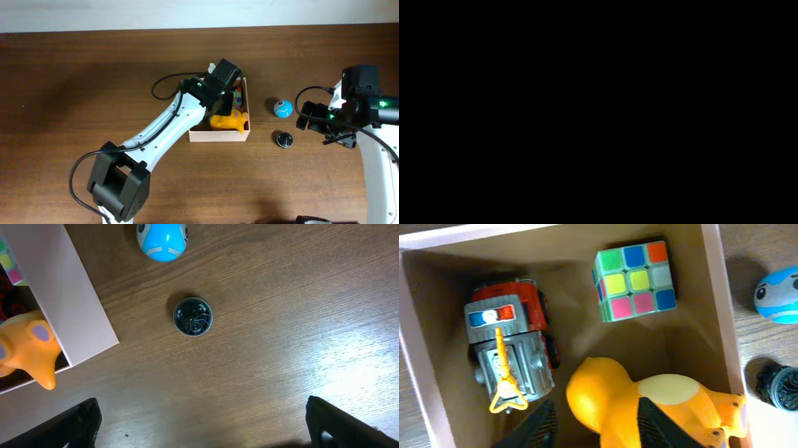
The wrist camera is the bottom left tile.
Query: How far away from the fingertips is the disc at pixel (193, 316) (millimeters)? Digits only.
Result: 182
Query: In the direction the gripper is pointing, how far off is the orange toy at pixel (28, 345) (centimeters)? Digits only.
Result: 12.9
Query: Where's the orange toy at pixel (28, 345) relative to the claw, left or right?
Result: left
